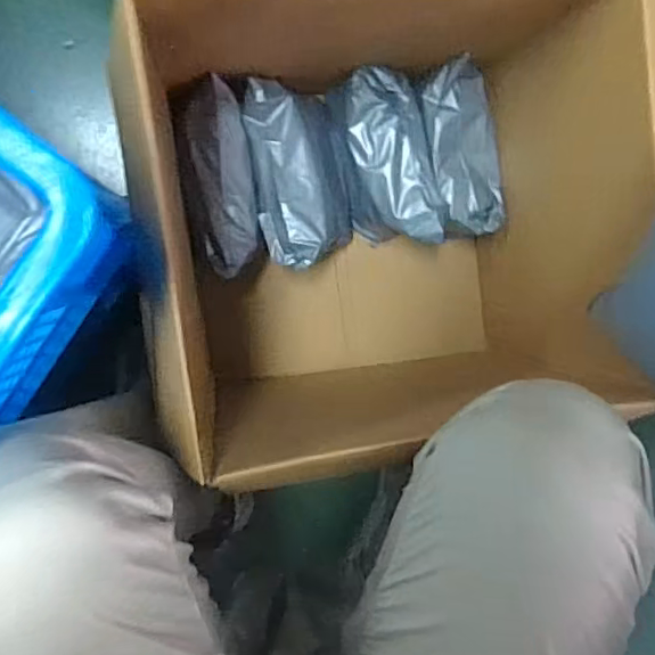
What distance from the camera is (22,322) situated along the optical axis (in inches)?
17.47

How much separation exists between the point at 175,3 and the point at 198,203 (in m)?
0.183

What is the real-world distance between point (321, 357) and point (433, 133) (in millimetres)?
301

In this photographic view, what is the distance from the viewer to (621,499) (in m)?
0.362

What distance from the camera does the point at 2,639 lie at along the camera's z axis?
31.9 cm

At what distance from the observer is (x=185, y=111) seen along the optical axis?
0.673 m

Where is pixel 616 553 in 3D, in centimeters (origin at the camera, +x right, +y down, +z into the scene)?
(15.8, 12.3, 35.7)

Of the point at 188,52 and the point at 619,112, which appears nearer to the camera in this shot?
the point at 619,112

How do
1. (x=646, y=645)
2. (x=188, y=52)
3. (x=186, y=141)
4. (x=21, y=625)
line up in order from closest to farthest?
(x=21, y=625) < (x=188, y=52) < (x=186, y=141) < (x=646, y=645)

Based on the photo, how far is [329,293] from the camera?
0.822m

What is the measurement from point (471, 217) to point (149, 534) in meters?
0.503

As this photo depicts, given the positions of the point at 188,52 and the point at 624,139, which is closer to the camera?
the point at 624,139

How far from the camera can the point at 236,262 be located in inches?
26.89

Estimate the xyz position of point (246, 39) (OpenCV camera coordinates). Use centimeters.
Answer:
(-7.8, -27.7, 63.0)

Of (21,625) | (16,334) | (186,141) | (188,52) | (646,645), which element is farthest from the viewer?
(646,645)

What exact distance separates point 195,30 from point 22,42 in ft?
1.048

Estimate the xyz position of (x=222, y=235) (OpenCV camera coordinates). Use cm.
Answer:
(-10.8, -9.5, 67.6)

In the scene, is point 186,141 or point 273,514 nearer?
point 186,141

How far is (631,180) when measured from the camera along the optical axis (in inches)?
21.01

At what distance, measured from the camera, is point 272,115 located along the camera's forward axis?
672 millimetres

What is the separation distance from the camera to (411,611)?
1.373ft

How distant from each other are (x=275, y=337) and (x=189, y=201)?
8.12 inches

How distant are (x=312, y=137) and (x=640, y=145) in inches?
12.73
